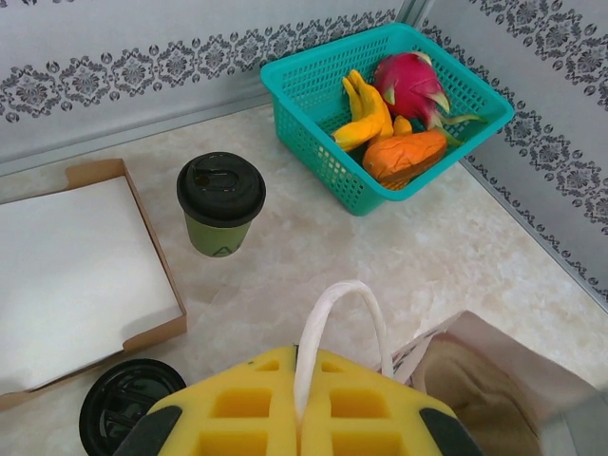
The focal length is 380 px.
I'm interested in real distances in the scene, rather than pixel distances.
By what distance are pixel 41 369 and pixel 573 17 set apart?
0.775 meters

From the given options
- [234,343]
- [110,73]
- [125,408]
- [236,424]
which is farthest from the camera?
[110,73]

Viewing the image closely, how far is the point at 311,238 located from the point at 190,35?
316mm

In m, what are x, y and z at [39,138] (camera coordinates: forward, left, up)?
(0.482, 0.337, 0.121)

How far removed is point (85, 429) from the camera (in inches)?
12.15

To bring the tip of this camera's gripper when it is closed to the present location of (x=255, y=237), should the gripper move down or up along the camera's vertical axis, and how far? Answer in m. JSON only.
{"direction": "up", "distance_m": 0.025}

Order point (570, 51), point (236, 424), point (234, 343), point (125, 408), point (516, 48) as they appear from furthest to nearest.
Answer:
point (516, 48) → point (570, 51) → point (234, 343) → point (125, 408) → point (236, 424)

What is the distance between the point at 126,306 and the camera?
0.372 m

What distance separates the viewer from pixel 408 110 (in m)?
0.624

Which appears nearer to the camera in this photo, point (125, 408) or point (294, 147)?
point (125, 408)

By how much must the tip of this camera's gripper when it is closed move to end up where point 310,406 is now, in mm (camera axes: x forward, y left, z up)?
(-28, -1, 3)

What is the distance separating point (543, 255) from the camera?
592 millimetres

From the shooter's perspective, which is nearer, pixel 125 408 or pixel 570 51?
pixel 125 408

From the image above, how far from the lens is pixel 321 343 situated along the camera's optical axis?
1.421 ft

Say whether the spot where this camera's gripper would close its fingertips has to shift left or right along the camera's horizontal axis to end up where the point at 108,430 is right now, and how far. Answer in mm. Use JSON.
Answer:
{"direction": "left", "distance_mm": 166}

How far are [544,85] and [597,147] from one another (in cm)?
12.4

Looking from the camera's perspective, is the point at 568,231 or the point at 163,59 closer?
the point at 163,59

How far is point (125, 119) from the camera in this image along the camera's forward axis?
536 millimetres

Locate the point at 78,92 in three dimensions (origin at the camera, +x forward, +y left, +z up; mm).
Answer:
(465, 276, 174)

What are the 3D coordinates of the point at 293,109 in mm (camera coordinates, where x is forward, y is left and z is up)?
(472, 6, 153)

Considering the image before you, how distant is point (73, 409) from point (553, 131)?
74.8 cm

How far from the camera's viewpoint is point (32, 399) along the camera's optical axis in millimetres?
339

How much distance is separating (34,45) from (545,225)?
80.1 cm

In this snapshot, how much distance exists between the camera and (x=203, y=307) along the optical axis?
422 mm

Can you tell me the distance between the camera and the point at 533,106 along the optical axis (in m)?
0.609

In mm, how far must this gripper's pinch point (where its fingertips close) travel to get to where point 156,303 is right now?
323

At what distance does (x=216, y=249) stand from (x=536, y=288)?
0.471 m
